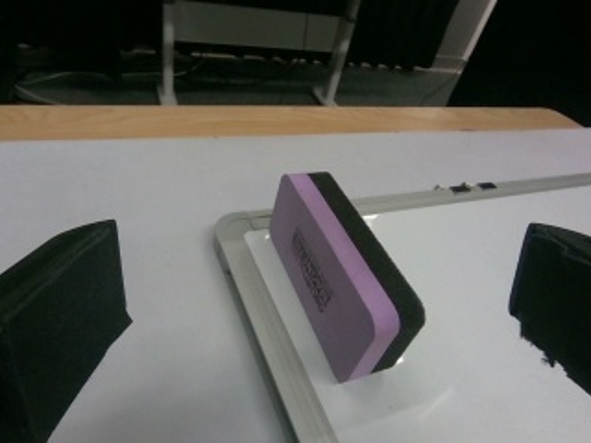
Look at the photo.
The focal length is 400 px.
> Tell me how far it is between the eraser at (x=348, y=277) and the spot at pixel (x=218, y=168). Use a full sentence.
The Euclidean distance from the eraser at (x=348, y=277) to the spot at pixel (x=218, y=168) measures 17.7 centimetres.
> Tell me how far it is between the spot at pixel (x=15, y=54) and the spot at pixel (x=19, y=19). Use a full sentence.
The Euclidean distance from the spot at pixel (x=15, y=54) to the spot at pixel (x=19, y=19) measures 14.8 centimetres.
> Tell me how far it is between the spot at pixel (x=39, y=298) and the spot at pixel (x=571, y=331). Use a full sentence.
The Euclidean distance from the spot at pixel (x=39, y=298) to the spot at pixel (x=571, y=331) measures 9.4 centimetres.
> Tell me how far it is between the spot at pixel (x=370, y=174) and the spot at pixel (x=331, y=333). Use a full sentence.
The Euclidean distance from the spot at pixel (x=370, y=174) to the spot at pixel (x=331, y=333) measures 19.4 centimetres.
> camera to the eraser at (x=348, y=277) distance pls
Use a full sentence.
The camera sees the eraser at (x=348, y=277) at a depth of 17.6 centimetres.
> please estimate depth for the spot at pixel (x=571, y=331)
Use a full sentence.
The z-distance from the camera to the spot at pixel (x=571, y=331) is 7.7 centimetres.
